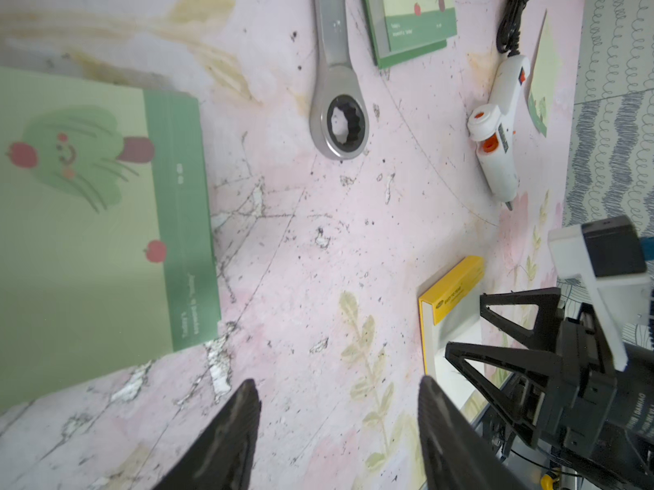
> am i right that the spot at (252,312) is further from camera than the spot at (494,183)
no
> Depth of the spot at (497,80) from the viewer? In millimetres, please. Digits only.
264
> Find the depth of the spot at (410,452). In millimetres, please. Digits only.
262
> please estimate depth for the spot at (245,273)
In millimetres, please. Digits only.
139
> Less than 440 millimeters between the lens and the spot at (340,388)?
yes
> what is distance of the spot at (200,275) to the camera
In millimetres, please. Digits only.
113
